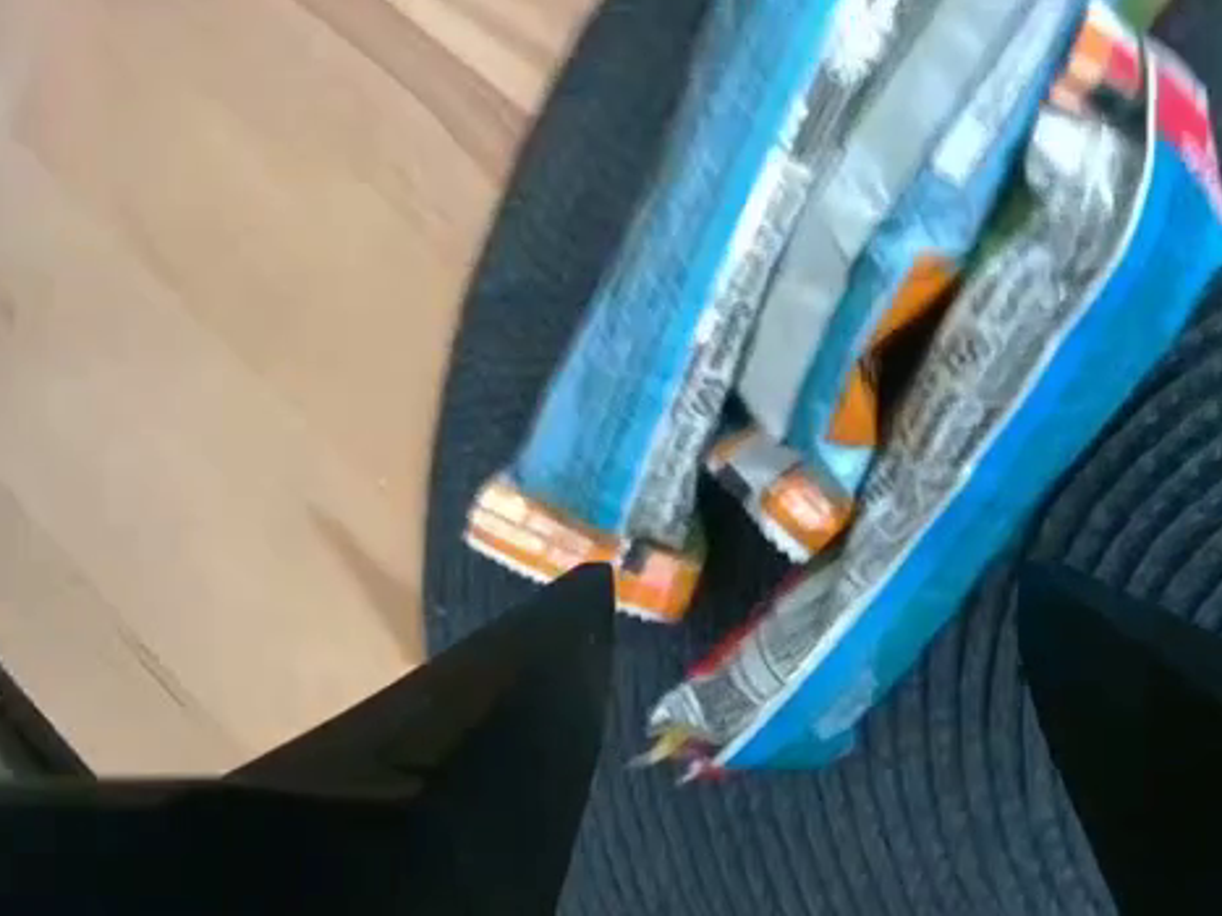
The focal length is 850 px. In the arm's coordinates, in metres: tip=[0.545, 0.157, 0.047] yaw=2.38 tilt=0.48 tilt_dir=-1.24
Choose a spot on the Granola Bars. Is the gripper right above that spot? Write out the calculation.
Granola Bars: at (940, 425)
Spot straight below the gripper: (855, 563)
Gap right in the picture: about 0.012 m
Gap up in the picture: about 0.021 m
Picture right, in the arm's axes = (cos(yaw), sin(yaw)) = (cos(2.38), sin(2.38)) = (-0.724, 0.690)
Picture up, in the arm's axes = (-sin(yaw), cos(yaw)) = (-0.690, -0.724)
Move = gap right * picture right + gap up * picture up = 0.012 * (-0.724, 0.690) + 0.021 * (-0.690, -0.724) = (-0.023, -0.007) m
Goal = tip + move = (0.545, 0.157) + (-0.023, -0.007) = (0.522, 0.150) m
Length of the move = sqrt((-0.023)^2 + (-0.007)^2) = 0.024 m
Lined up (within 0.02 m)? 0.024 >= 0.02, so no
